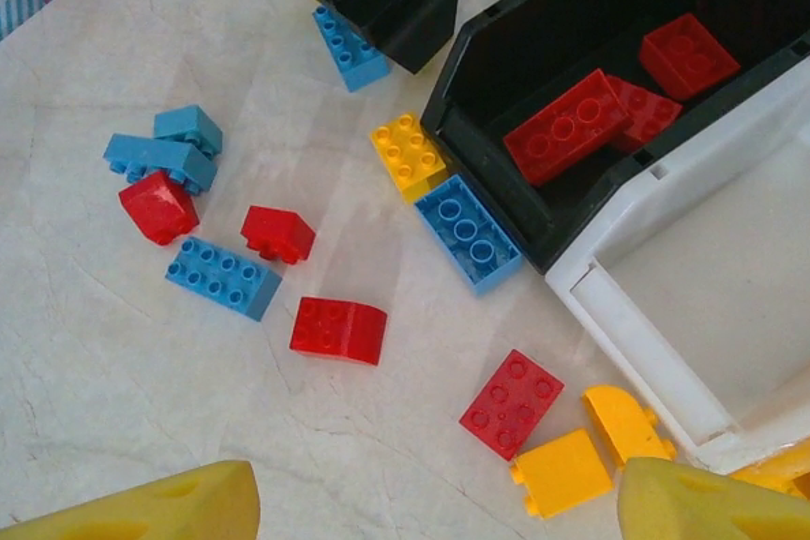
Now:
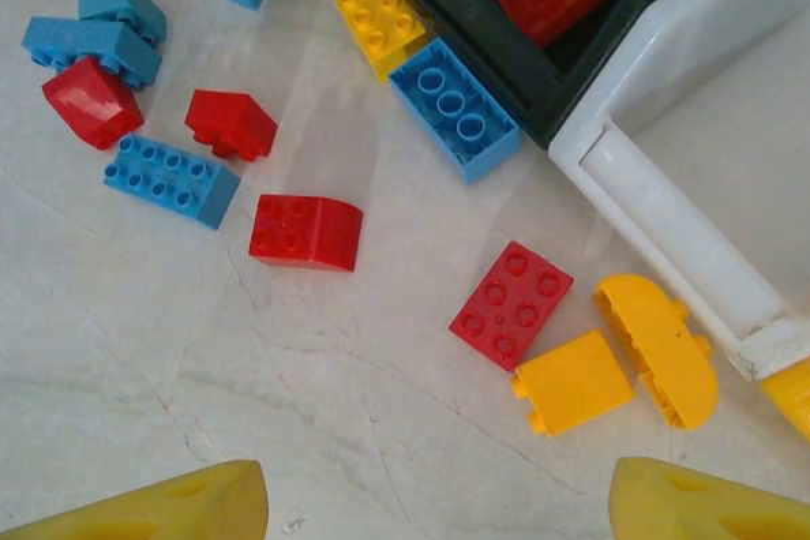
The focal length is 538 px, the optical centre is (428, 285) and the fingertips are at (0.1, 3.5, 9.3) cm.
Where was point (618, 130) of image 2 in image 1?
[601, 268]
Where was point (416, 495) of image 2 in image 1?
out of view
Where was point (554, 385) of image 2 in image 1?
[546, 474]
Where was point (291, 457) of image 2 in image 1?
[317, 528]
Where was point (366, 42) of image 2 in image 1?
[396, 173]
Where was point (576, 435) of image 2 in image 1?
[564, 518]
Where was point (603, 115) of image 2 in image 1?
[589, 257]
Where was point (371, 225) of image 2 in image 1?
[393, 326]
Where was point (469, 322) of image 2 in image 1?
[476, 417]
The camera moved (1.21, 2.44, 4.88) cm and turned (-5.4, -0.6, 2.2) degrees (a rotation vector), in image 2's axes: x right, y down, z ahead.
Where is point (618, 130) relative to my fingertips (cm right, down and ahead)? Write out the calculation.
In image 1: (601, 268)
Lens distortion: small
Without the rotation = (601, 268) rotated by (5.4, 0.6, -2.2) degrees = (607, 210)
Parallax in y = 210 - 130 = 80 px
Pixels from centre = 210 - 285 = -75 px
Depth = (focal length * move down - pixels from centre * move ahead) / parallax = (538 * 2.44 - (-75) * 4.88) / 80 = (1312.72 - (-366)) / 80 = 1678.72 / 80 = 21.0 cm
Right of the camera = (x - centre x) * depth / focal length = (618 - 428) * 21.0 / 538 = 7.4 cm
Down from the camera = (y - centre y) * depth / focal length = (130 - 285) * 21.0 / 538 = -6.1 cm
Offset = (right, down, depth) - fingertips = (7.4, -6.1, 21.0) - (0.1, 3.5, 9.3) = (7.3, -9.6, 11.7) cm
Between the fingers? no
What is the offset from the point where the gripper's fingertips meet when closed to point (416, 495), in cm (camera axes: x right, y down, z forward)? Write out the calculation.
In image 1: out of view, so can't triangulate
Depth: about 23.4 cm
Right of the camera = (x - centre x) * depth / focal length = (416 - 428) * 23.4 / 538 = -0.5 cm
Down from the camera = (y - centre y) * depth / focal length = (495 - 285) * 23.4 / 538 = 9.1 cm
Offset = (right, down, depth) - fingertips = (-0.5, 9.1, 23.4) - (0.1, 3.5, 9.3) = (-0.6, 5.6, 14.1) cm
Between the fingers? no
